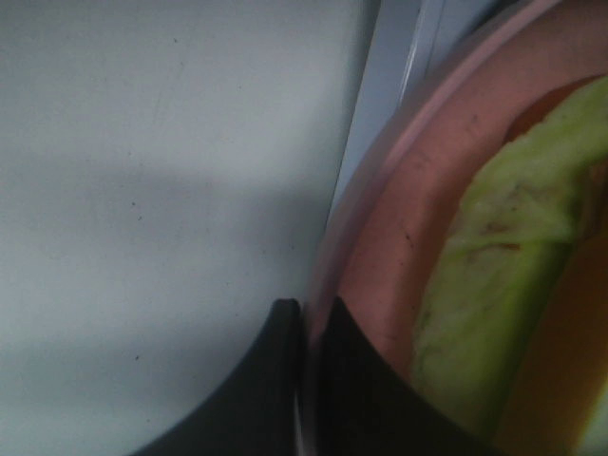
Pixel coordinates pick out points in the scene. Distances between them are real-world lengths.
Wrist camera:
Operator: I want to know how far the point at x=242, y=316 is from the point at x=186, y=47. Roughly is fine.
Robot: 0.11 m
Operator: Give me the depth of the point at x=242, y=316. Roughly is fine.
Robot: 0.21 m
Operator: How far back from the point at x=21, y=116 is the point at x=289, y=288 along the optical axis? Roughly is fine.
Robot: 0.05 m
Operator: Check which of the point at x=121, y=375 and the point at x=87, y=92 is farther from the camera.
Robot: the point at x=121, y=375
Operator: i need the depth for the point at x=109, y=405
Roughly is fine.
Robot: 0.20 m
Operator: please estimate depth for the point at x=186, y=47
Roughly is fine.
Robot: 0.18 m
